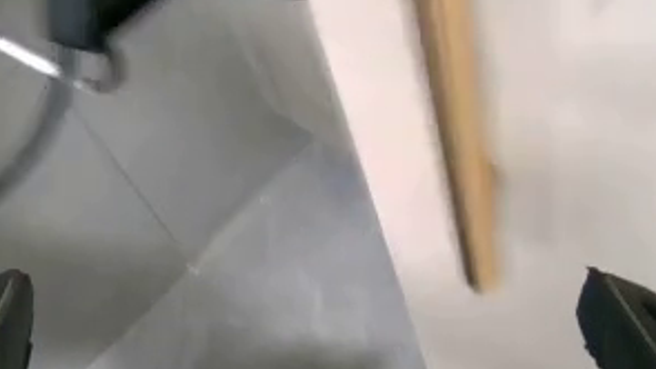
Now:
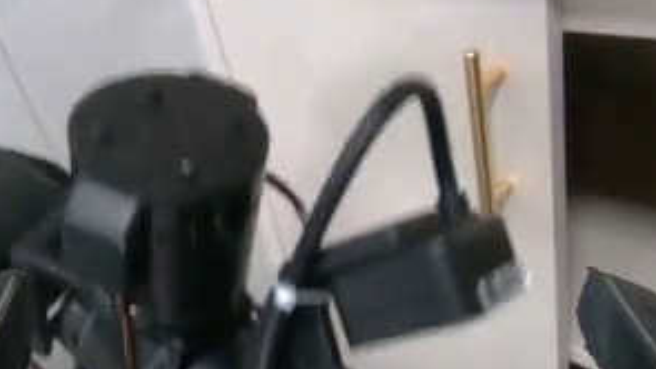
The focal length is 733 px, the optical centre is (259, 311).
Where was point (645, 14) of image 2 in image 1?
out of view
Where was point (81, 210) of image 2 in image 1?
out of view
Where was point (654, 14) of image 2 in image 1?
out of view
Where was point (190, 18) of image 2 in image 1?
out of view
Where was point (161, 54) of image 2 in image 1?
out of view
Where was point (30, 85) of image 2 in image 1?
out of view
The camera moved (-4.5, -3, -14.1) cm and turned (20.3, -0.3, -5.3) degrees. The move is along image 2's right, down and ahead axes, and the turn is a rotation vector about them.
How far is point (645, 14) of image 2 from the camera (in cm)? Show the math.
Match in image 1: out of view, so can't triangulate
Depth by eye ≈ 49.1 cm
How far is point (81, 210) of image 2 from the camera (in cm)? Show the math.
Match in image 1: out of view, so can't triangulate
Depth by eye ≈ 20.7 cm
